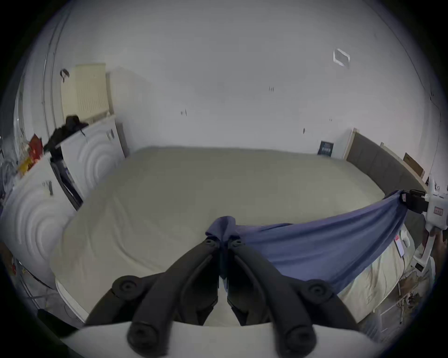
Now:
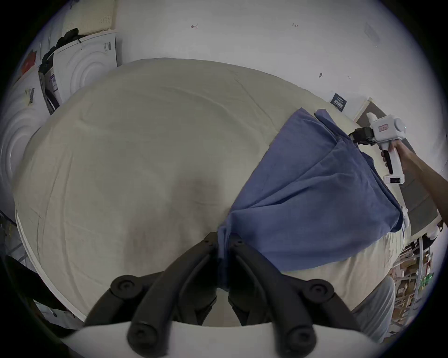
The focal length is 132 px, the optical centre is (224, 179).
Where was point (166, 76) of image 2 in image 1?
[173, 196]
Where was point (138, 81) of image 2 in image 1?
[152, 203]
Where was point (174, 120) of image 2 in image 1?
hidden
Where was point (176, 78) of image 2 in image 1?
[181, 202]
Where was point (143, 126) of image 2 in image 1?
hidden
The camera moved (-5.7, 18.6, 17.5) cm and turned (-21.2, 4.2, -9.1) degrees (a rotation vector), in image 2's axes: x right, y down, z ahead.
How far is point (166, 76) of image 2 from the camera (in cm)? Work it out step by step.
Match in image 1: (173, 196)
Lens distortion: too large to triangulate
Estimated depth ~ 32.8 cm
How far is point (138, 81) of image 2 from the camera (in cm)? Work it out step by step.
Match in image 1: (152, 203)
Lens distortion: too large to triangulate
Estimated depth ~ 29.0 cm
